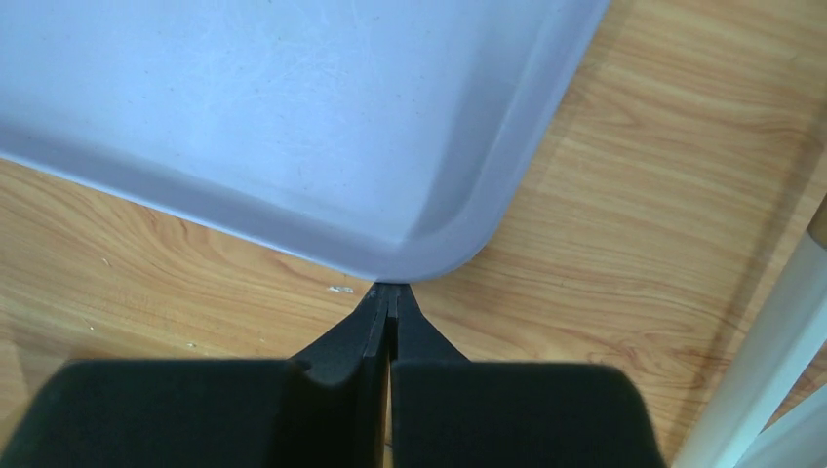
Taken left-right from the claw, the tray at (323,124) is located 2.0 centimeters to the left.
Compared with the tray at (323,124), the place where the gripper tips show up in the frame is lower.
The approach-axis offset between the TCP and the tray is 2.6 centimeters.
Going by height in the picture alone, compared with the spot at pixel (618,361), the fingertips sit higher.
